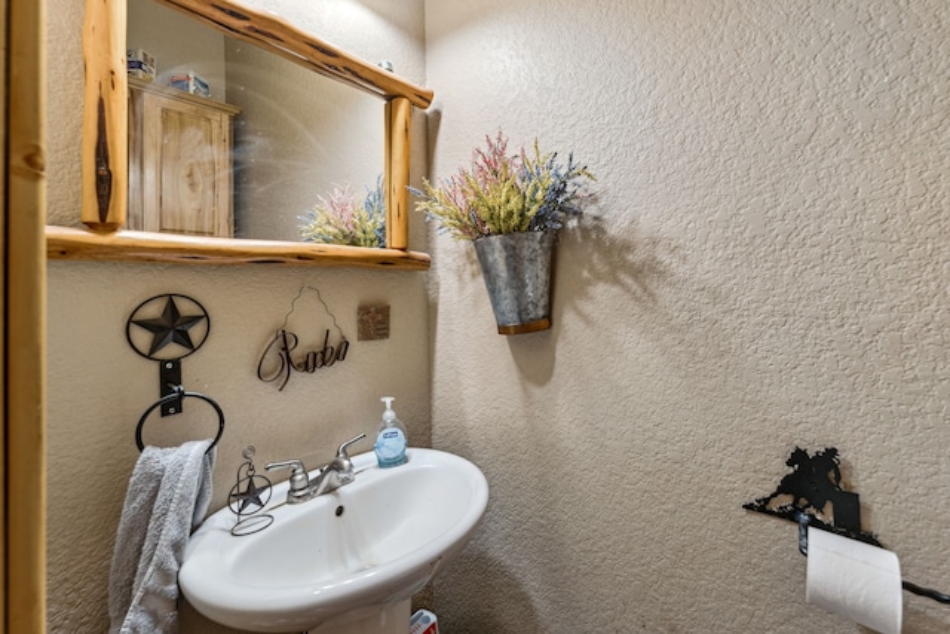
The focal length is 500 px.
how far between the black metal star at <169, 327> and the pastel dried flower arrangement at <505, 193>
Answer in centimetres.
around 69.0 cm
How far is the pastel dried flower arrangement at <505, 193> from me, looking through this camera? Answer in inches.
around 41.0 in
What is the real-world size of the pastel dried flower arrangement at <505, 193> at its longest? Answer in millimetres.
around 389 mm
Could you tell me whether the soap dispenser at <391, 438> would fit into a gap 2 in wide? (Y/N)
N
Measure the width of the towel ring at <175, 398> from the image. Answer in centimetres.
around 15.4 cm
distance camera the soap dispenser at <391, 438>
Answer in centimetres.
around 116.3 cm
